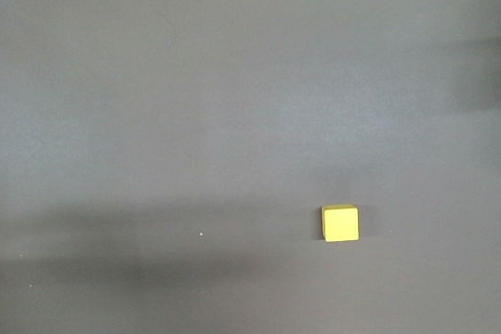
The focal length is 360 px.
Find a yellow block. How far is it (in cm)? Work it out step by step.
Location: (338, 219)
Edges: (339, 204), (341, 240)
Apparent size = √((341 - 339)² + (240 - 204)²) = 36 px
True size ≈ 5.4 cm
Depth = focal length · true size / apparent size = 360 · 5.4 / 36 = 54.0 cm
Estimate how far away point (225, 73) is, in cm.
55.0
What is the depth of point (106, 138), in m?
0.571
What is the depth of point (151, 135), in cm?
57.0
